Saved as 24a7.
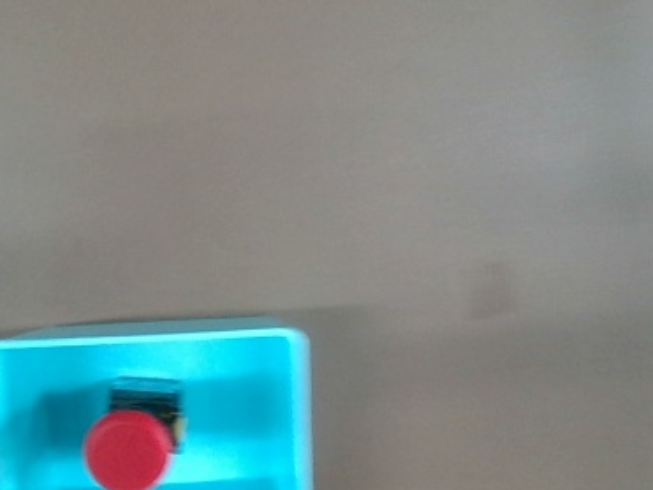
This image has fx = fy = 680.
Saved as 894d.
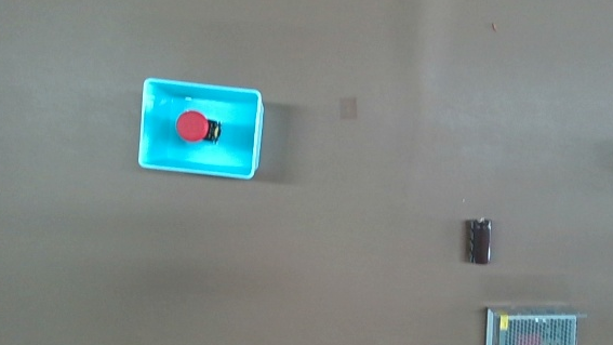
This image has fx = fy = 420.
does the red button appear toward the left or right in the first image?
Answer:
left
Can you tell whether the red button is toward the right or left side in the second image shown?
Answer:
left
